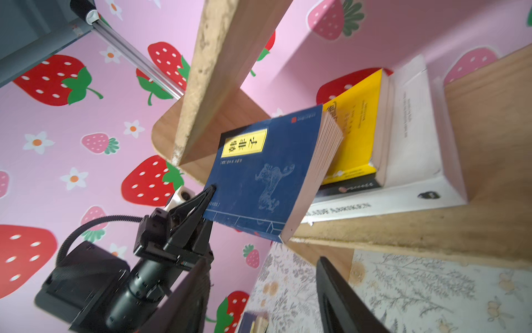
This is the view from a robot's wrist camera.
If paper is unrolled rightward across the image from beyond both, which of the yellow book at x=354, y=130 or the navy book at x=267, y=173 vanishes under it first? The navy book.
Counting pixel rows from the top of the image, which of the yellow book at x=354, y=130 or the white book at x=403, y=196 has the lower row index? The yellow book.
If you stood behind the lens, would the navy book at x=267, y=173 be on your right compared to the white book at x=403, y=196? No.
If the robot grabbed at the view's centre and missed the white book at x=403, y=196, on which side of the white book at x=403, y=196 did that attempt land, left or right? Left.
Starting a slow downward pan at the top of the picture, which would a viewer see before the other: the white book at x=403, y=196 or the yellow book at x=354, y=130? The yellow book.
